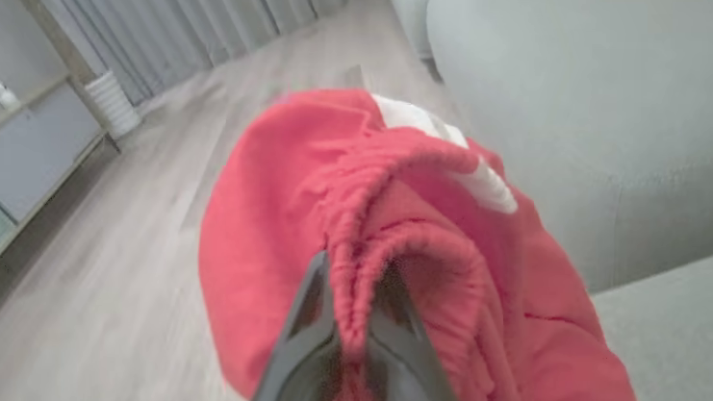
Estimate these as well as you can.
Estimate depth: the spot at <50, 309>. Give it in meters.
1.553 m.
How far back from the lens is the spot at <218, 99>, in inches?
111.0 in.
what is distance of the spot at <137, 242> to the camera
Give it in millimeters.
1692 mm.
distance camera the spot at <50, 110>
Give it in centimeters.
231.1 cm.
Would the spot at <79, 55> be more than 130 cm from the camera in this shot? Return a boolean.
True
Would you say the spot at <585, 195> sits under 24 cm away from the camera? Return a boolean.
False
